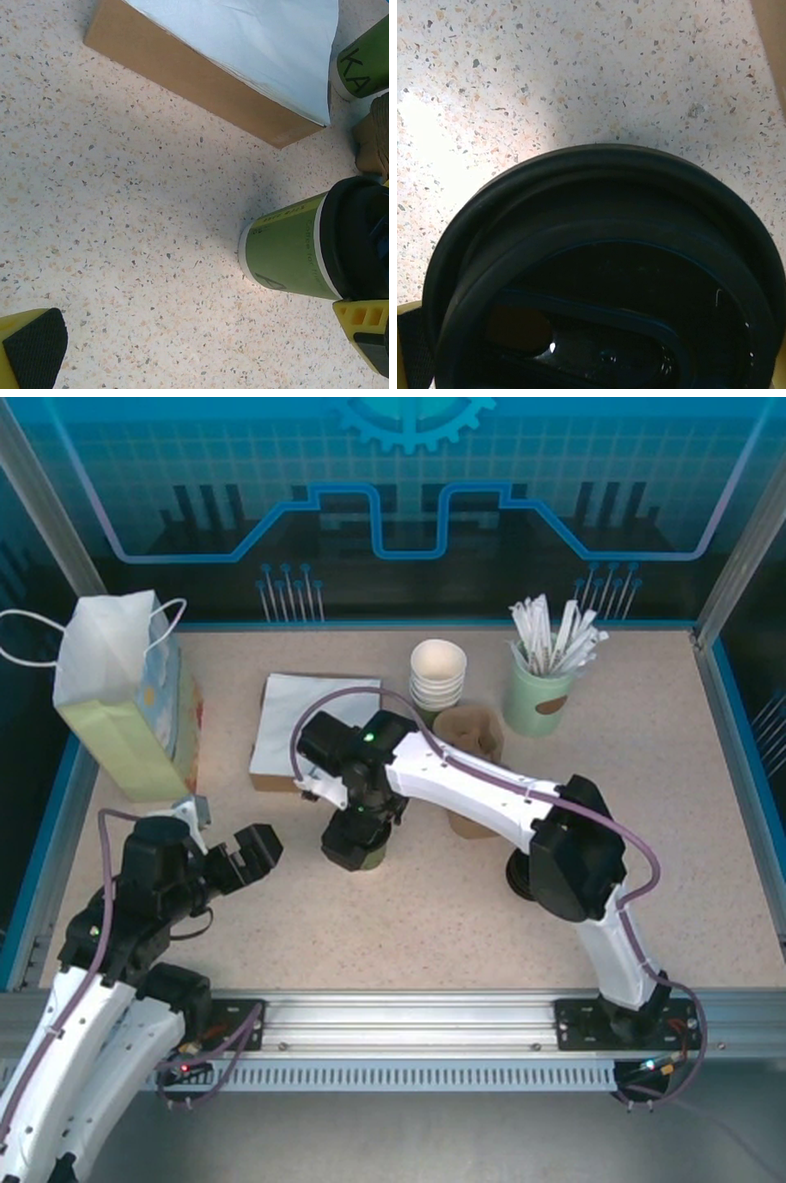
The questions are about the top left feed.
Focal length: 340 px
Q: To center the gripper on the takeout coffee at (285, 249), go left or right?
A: Right.
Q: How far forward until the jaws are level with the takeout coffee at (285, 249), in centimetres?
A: 12.6 cm.
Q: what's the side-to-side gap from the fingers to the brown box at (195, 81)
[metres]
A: 0.025 m left.
